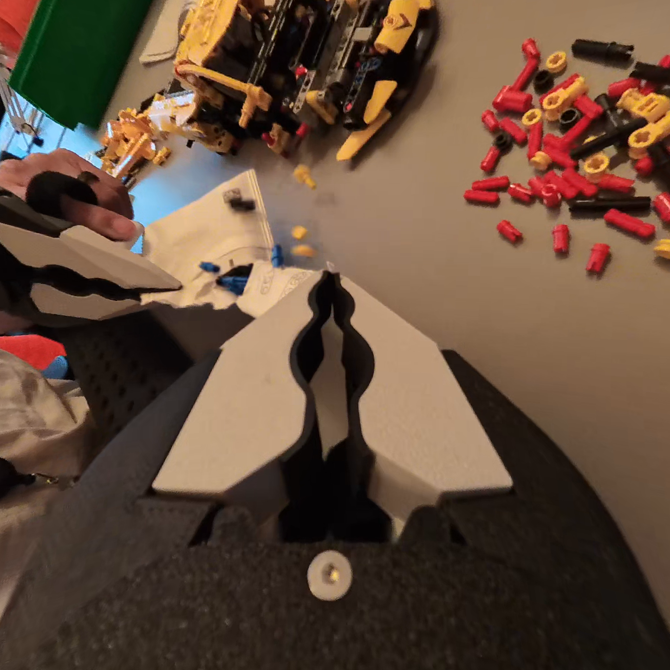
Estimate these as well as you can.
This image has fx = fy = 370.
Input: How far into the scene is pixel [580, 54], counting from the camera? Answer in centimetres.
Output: About 15.1 cm.
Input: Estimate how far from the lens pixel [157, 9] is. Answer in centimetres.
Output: Approximately 54.1 cm.
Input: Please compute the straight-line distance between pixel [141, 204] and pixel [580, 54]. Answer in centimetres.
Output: approx 42.0 cm
